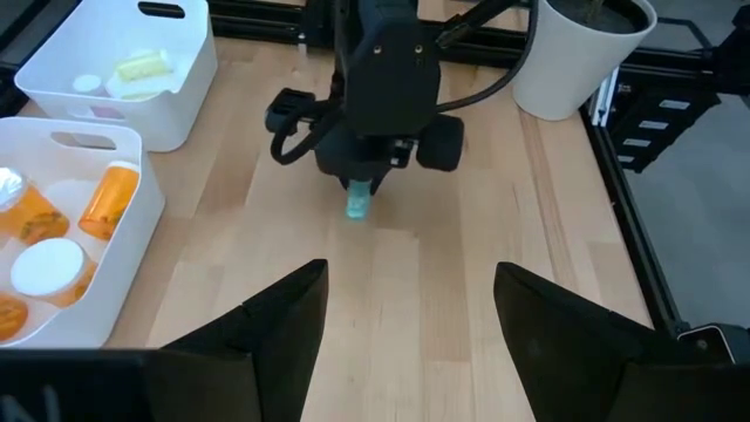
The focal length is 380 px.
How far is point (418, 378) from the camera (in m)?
0.327
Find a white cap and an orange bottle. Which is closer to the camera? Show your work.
White cap: at (48, 269), depth: about 27.8 cm
Orange bottle: at (113, 195), depth: about 34.6 cm
Depths: 27.8 < 34.6
Answer: white cap
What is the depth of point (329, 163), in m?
0.311
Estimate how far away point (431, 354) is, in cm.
33.8
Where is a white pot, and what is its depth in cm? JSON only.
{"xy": [577, 53], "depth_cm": 43.3}
